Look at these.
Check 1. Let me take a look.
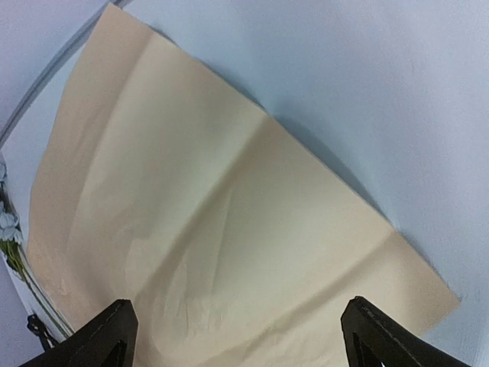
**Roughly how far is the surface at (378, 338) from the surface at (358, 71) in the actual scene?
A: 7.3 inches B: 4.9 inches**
A

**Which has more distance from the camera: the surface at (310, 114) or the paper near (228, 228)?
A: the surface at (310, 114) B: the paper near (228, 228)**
B

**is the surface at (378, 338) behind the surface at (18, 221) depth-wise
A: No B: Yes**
A

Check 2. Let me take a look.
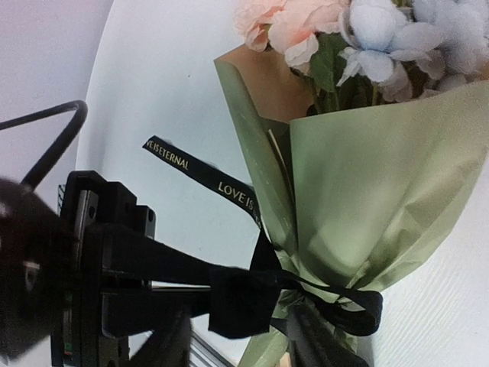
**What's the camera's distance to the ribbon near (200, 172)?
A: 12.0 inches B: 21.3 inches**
A

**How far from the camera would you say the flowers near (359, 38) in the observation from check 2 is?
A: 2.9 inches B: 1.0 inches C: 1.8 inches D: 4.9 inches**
D

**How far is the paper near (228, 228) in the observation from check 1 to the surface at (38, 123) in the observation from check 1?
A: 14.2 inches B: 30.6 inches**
A

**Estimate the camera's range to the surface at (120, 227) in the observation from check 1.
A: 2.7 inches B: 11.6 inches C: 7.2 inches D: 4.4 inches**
B

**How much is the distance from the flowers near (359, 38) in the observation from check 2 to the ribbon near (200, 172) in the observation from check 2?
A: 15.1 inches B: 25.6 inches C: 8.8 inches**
C

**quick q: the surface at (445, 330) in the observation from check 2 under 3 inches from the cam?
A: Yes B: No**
B

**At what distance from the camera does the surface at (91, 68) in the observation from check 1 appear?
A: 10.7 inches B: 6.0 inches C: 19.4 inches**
A

